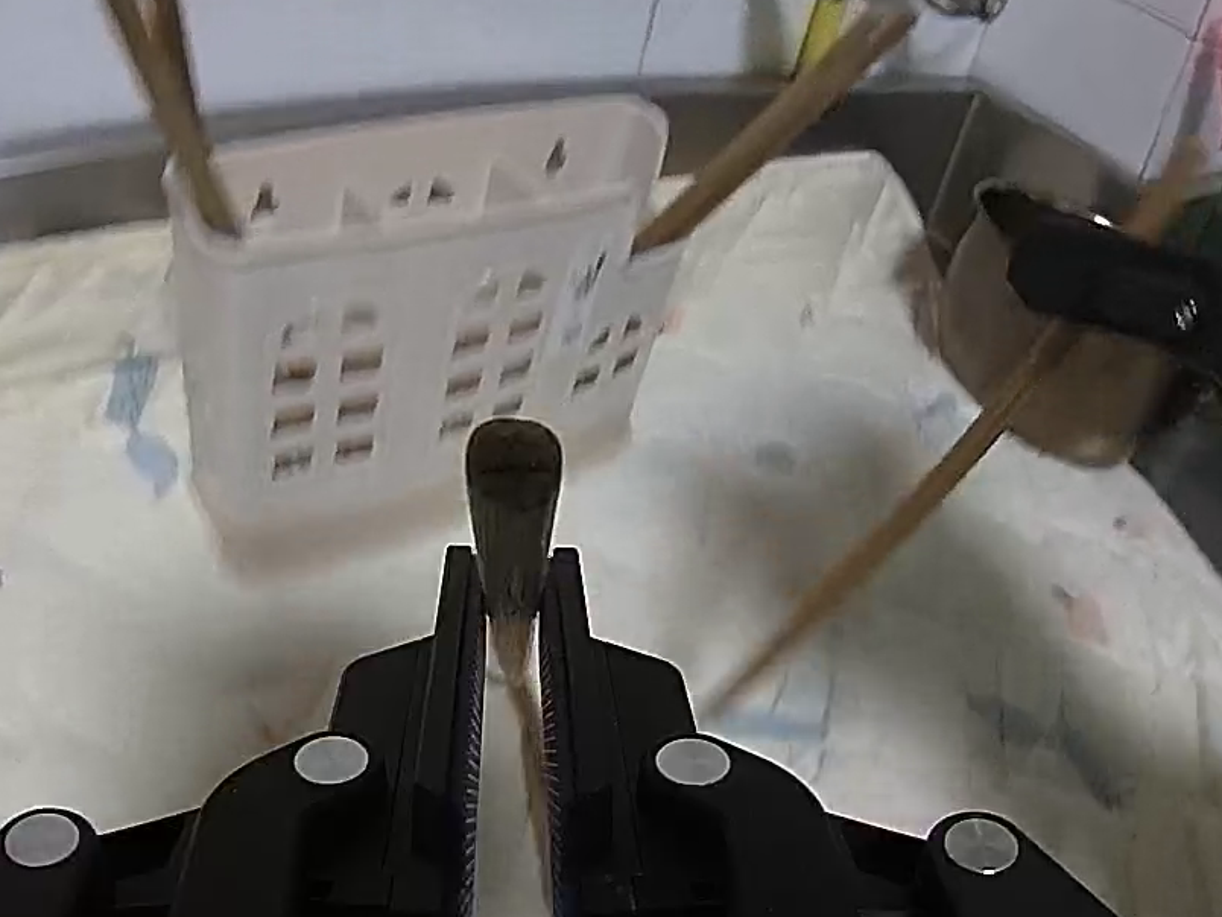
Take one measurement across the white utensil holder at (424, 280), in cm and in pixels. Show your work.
Real size ≈ 14.6 cm
Edge pixels: (408, 121), (452, 508)
Size in pixels = sqrt((452 - 408)^2 + (508 - 121)^2) = 389 px
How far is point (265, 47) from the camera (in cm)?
38.4
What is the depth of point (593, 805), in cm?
7.2
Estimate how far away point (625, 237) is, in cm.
32.9
